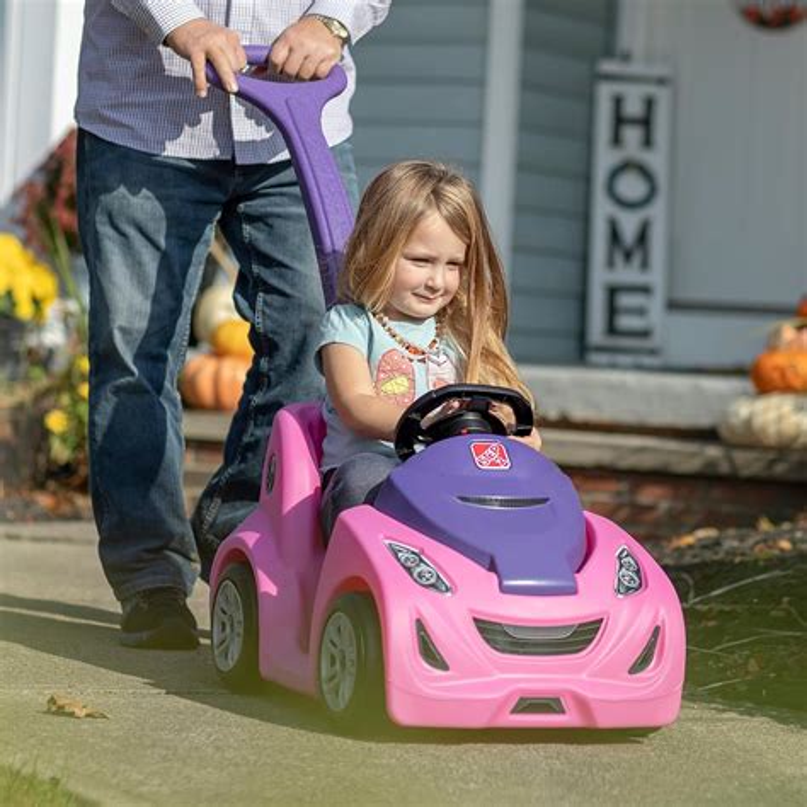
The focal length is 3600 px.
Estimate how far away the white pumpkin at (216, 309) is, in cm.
1511.6
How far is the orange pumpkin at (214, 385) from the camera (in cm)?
1393.8
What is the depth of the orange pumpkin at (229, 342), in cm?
1441.6
